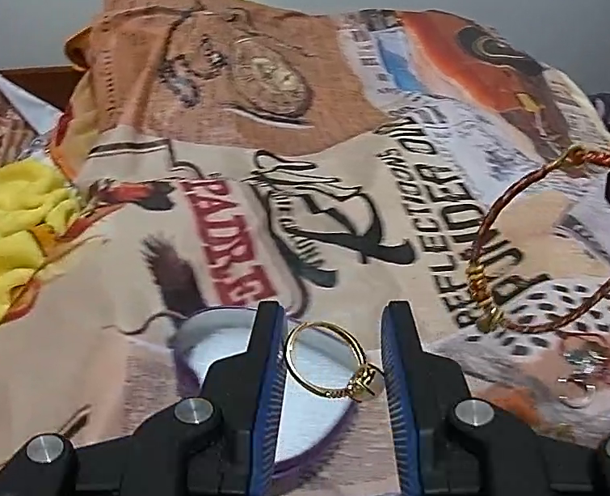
Q: In this picture, how far from the camera is the surface at (455,112)?
A: roughly 0.542m
Q: What's the camera's distance to the surface at (340,290)?
A: roughly 0.329m
Q: distance the surface at (455,112) and the surface at (228,464)
A: roughly 0.539m
Q: Okay, the surface at (18,252) versus the surface at (355,129): which one's closer to the camera?
A: the surface at (18,252)
